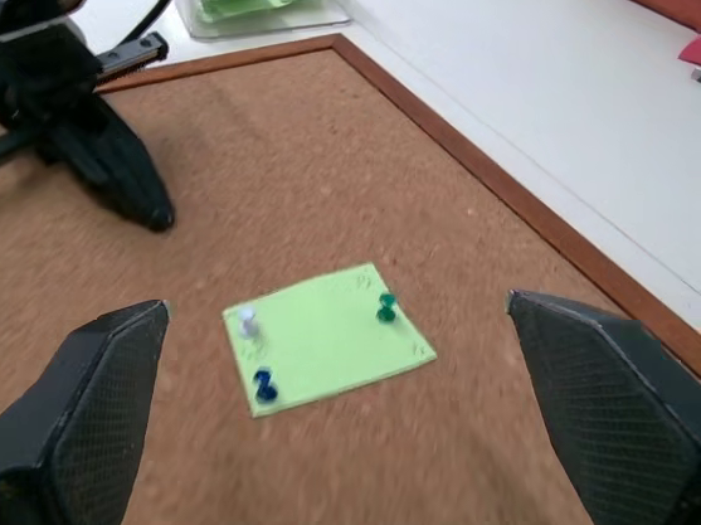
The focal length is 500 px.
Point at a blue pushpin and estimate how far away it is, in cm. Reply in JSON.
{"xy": [266, 394], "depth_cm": 17.9}
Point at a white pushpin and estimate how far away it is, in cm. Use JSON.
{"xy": [249, 327], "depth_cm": 20.0}
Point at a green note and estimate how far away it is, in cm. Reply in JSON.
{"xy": [325, 346], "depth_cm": 19.6}
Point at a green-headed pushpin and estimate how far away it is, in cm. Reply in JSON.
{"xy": [386, 315], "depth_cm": 20.5}
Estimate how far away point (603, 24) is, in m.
0.447
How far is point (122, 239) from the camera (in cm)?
23.1
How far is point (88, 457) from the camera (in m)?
0.066
